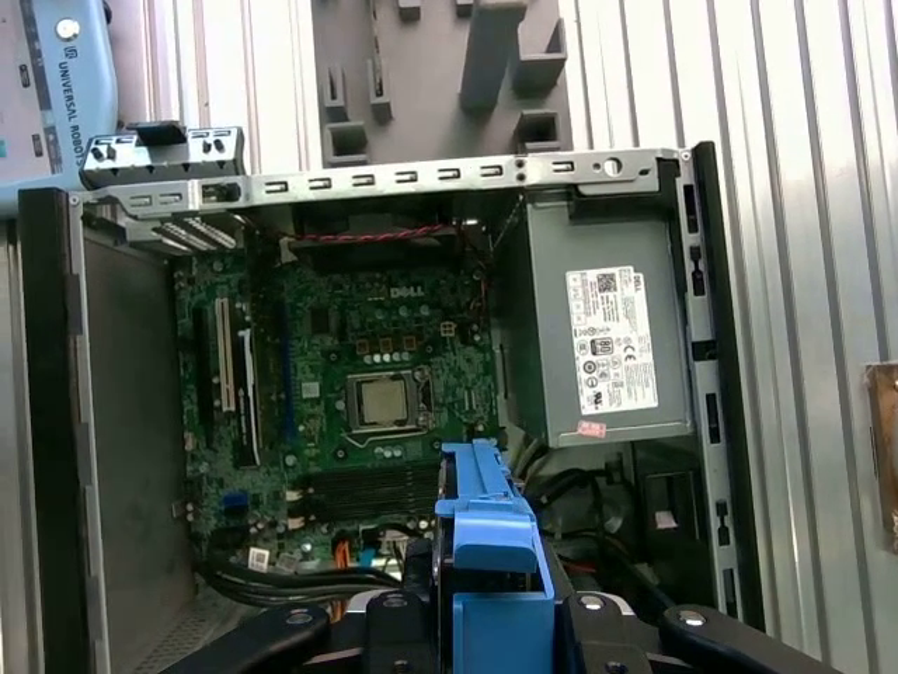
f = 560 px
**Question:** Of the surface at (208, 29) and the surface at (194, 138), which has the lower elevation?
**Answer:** It's the surface at (208, 29).

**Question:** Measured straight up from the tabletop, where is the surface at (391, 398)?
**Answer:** It's 22 millimetres up.

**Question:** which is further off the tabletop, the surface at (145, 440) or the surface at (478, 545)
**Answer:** It's the surface at (478, 545).

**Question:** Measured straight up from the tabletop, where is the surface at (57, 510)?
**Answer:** It's 174 millimetres up.

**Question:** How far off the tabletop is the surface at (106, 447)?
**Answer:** It's 116 millimetres up.

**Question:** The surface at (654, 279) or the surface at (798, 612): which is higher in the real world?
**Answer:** The surface at (654, 279) is higher.

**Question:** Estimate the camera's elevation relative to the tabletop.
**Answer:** The camera is at 453 millimetres.

